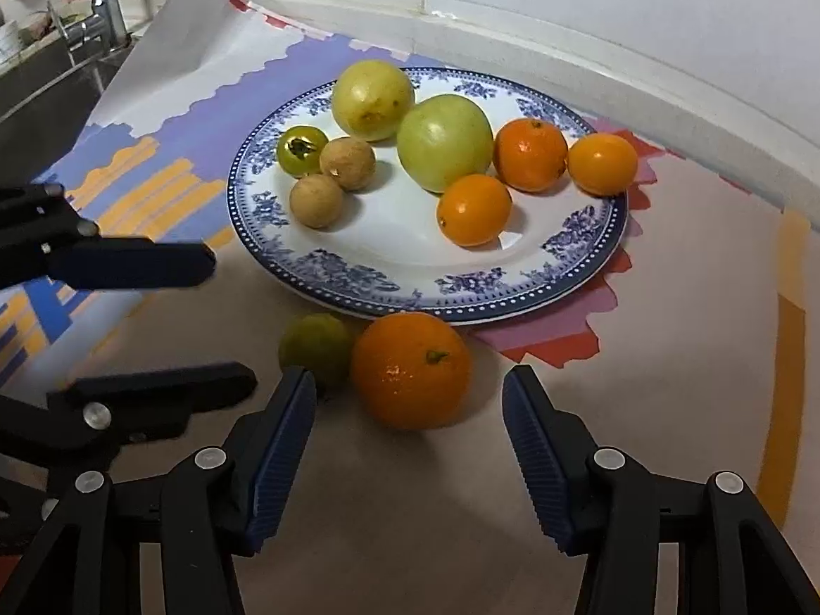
If the faucet @ (107, 13) tows the green fruit @ (443, 140) behind it, which way is the pair heading in the image, right or left?
left
A tray lid slides in from the camera's right side. Which is hidden last: the green fruit @ (443, 140) or the faucet @ (107, 13)?
the faucet
